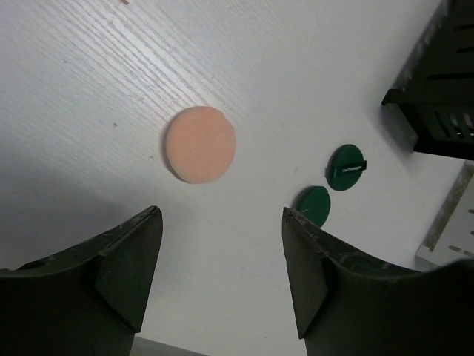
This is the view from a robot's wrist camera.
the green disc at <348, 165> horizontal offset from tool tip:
13.1 cm right
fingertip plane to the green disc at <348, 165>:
13.1 cm
